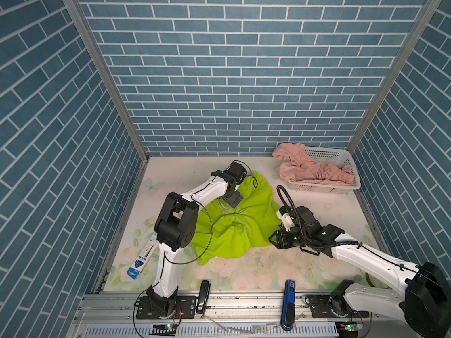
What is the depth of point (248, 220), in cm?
91.2
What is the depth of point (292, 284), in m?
0.769
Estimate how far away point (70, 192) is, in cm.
72.1
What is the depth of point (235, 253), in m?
0.824
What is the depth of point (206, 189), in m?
0.637
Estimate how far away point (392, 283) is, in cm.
46.0
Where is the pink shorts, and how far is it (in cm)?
(294, 164), 110.2 cm
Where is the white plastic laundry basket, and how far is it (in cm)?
(342, 157), 114.9 cm
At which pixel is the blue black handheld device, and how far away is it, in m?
(288, 311), 0.722 m
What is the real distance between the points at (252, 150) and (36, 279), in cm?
103.6
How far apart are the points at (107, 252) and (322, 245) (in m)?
0.891
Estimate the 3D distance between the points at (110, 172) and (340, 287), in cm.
101.3
